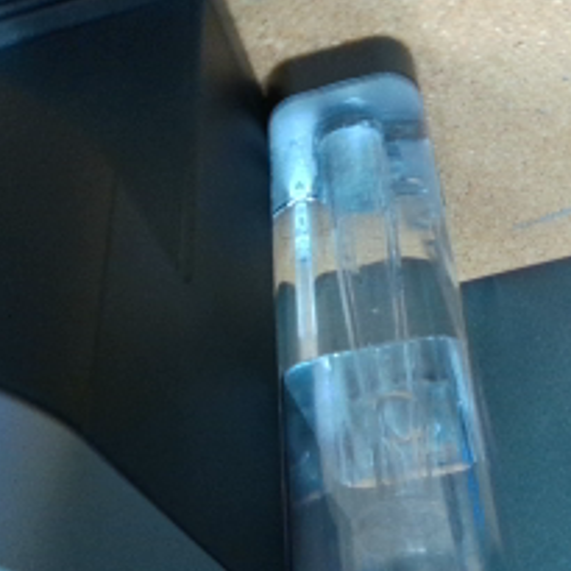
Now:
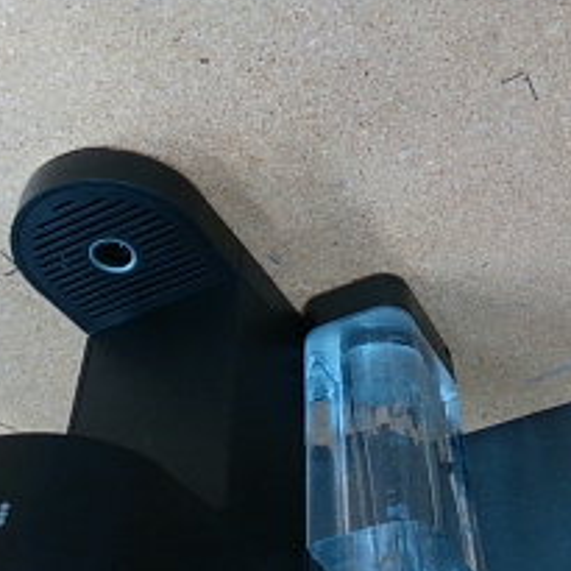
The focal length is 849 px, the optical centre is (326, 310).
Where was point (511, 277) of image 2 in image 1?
[543, 68]
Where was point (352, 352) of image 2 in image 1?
[333, 135]
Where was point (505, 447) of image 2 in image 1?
[472, 306]
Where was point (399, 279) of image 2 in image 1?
[406, 49]
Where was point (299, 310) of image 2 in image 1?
[261, 81]
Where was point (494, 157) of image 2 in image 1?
out of view
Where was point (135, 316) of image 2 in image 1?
[34, 35]
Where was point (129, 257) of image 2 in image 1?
out of view
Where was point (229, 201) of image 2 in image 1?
out of view
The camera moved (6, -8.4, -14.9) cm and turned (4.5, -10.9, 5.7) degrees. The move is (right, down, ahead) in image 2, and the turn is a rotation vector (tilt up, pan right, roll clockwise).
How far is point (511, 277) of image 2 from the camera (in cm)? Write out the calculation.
In image 1: (543, 68)
Lens distortion: small
Without the rotation = (543, 68) rotated by (-4.5, 10.9, -5.7) degrees = (695, 96)
Shift in x = 695 - 511 = 184 px
Pixels from centre = 695 - 326 = 369 px
Depth = (focal length * move right - pixels from centre * move ahead) / shift = (849 * 6 - 369 * (-14.9)) / 184 = (5094 - (-5498.1)) / 184 = 10592.1 / 184 = 57.6 cm
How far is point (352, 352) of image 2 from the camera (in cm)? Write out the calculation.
In image 1: (333, 135)
Lens distortion: small
Without the rotation = (333, 135) rotated by (-4.5, 10.9, -5.7) degrees = (481, 193)
Shift in y = 193 - 352 = -159 px
Pixels from centre = 193 - 310 = -117 px
Depth = (focal length * move down - pixels from centre * move ahead) / shift = (849 * (-8.4) - (-117) * (-14.9)) / (-159) = (-7131.6 - 1743.3) / (-159) = -8874.9 / (-159) = 55.8 cm
